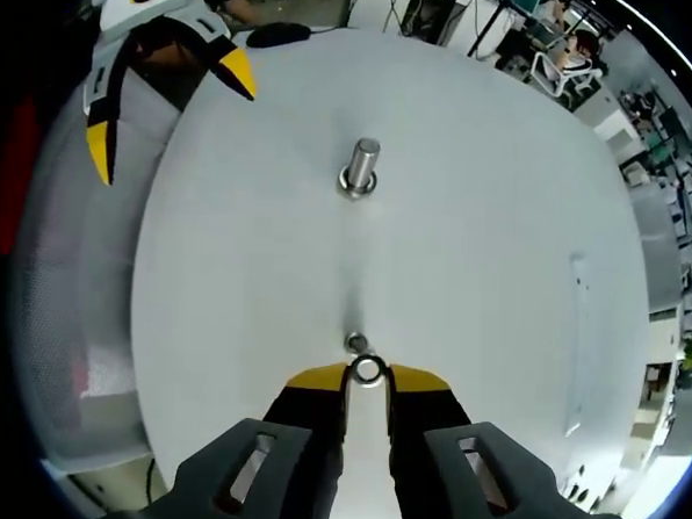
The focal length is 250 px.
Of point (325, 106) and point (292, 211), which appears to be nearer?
point (292, 211)

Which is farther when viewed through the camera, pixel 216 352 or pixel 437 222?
pixel 437 222

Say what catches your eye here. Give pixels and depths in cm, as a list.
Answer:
- small washer (367, 359): 11.8 cm

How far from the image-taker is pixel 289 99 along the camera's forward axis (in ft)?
0.833

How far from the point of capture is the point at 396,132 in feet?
0.845

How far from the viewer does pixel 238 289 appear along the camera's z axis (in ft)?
0.660

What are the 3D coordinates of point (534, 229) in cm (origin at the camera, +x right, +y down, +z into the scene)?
(24.9, -4.0, 25.5)

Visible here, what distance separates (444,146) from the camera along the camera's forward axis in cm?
26.2

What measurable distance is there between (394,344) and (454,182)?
0.187 metres

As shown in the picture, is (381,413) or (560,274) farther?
(560,274)

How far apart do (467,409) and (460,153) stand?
0.969ft

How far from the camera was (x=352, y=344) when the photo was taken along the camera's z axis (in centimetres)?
19.2

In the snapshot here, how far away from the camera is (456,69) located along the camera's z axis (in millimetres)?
319

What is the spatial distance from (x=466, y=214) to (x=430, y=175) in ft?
0.190

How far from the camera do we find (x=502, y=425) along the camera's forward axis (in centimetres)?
19.5

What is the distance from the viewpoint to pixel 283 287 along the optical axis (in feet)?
0.677

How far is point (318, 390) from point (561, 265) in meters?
0.362

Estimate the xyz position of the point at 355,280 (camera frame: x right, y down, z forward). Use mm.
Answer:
(9, 18, 214)
